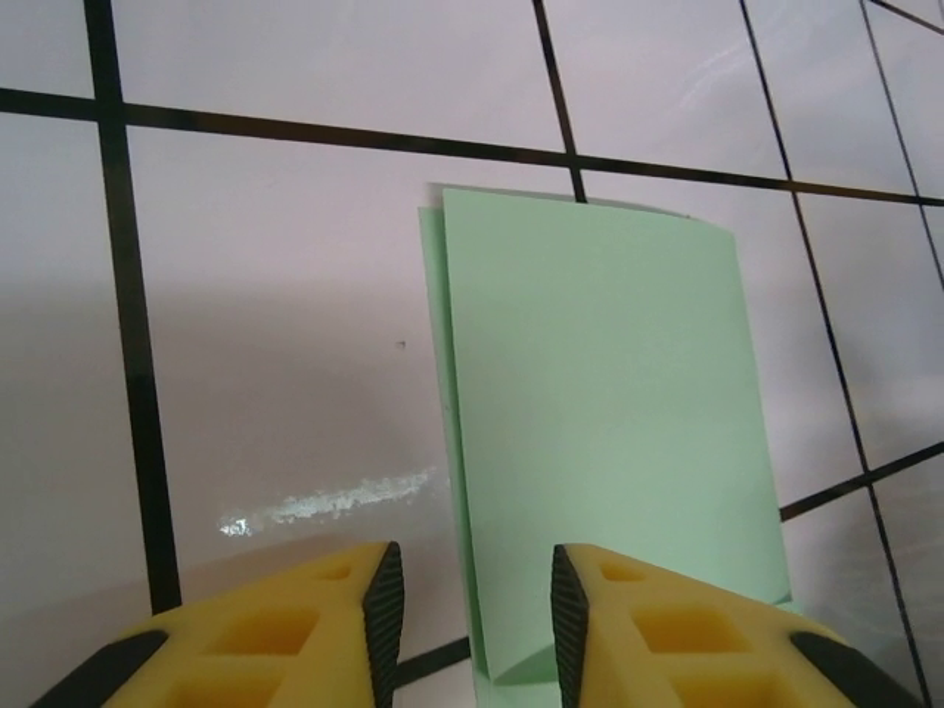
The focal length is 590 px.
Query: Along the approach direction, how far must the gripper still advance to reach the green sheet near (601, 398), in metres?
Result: 0.048 m more.
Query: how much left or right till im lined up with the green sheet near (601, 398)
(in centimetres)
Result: It comes to 2.9 cm right.
